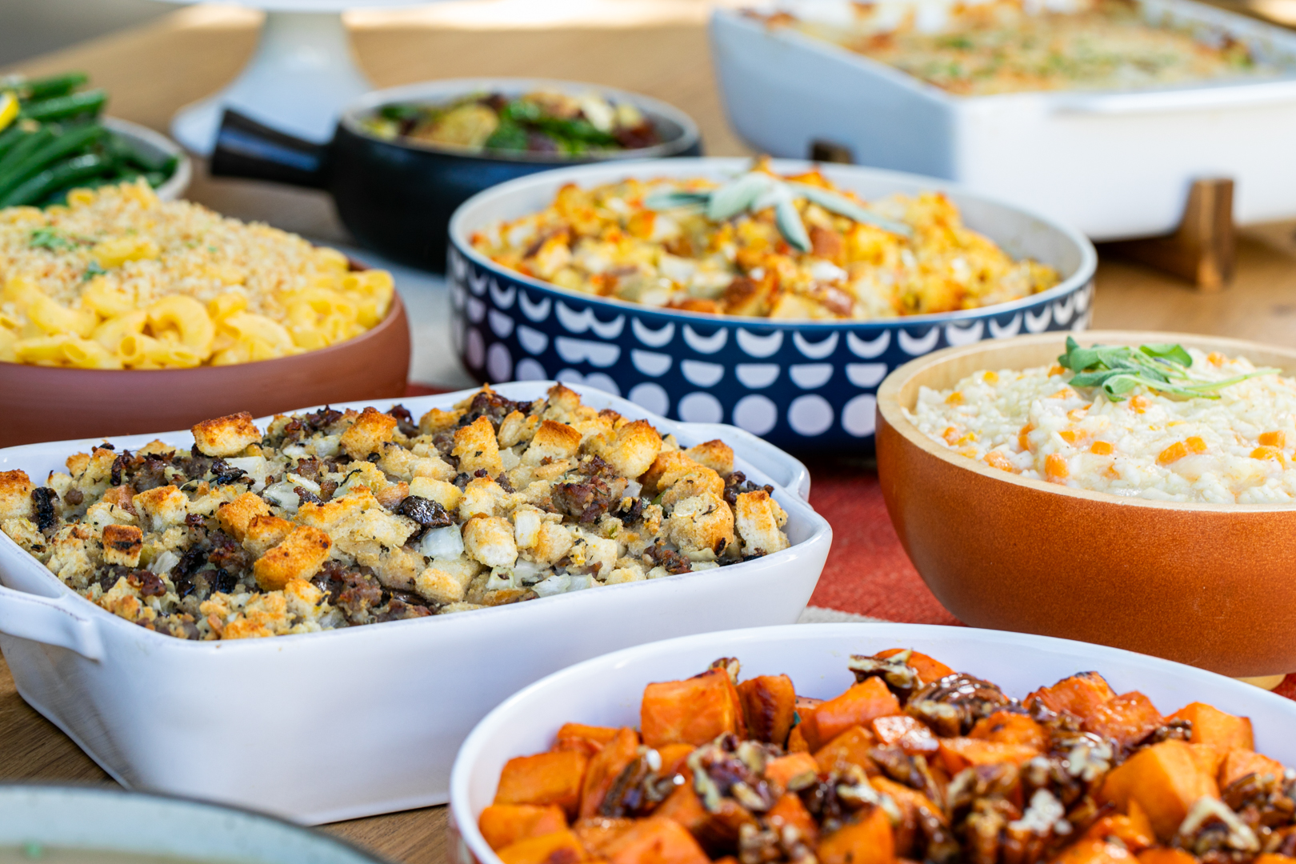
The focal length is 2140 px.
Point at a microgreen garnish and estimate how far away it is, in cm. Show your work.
Location: (774, 197)
Endpoints: (650, 194), (911, 228)
Span in pixels = √((911 - 650)² + (228 - 194)²) = 263 px
Physical span ≈ 12.1 cm
Depth = focal length · physical span / span in pixels = 2140 · 12.1 / 263 = 98.5 cm
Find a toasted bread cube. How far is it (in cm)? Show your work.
Location: (292, 558)
Endpoints: (257, 581), (328, 537)
Span in pixels = √((328 - 257)² + (581 - 537)²) = 84 px
Physical span ≈ 2.6 cm
Depth = focal length · physical span / span in pixels = 2140 · 2.6 / 84 = 66.2 cm
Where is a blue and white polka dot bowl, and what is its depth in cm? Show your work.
Location: (738, 350)
Endpoints: (458, 319), (1085, 319)
Span in pixels = 1085 - 458 = 627 px
Physical span ≈ 26.3 cm
Depth = focal length · physical span / span in pixels = 2140 · 26.3 / 627 = 89.8 cm
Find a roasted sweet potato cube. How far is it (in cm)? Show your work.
Location: (1160, 786)
Endpoints: (1102, 789), (1214, 782)
Span in pixels = √((1214 - 1102)² + (789 - 782)²) = 112 px
Physical span ≈ 3.2 cm
Depth = focal length · physical span / span in pixels = 2140 · 3.2 / 112 = 61.1 cm
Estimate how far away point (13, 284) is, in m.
0.830
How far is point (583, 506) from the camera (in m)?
0.717
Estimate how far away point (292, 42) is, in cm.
135.5
